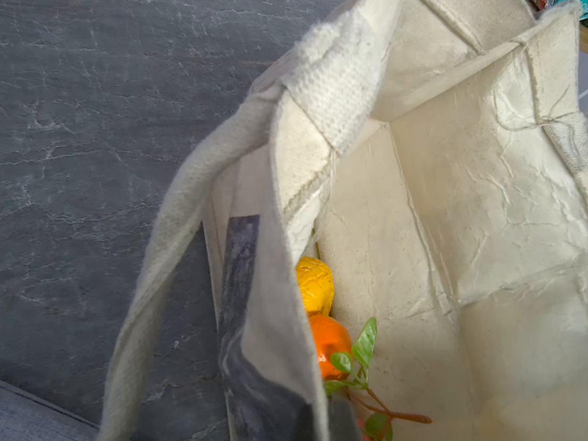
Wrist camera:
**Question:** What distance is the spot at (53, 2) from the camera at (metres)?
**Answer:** 0.400 m

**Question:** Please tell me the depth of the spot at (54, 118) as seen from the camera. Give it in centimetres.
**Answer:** 35.0 cm

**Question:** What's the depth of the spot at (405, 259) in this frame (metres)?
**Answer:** 0.332 m

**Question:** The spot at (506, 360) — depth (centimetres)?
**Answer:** 25.8 cm

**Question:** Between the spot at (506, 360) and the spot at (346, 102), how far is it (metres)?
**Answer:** 0.245 m

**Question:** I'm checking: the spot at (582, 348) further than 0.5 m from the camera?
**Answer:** no

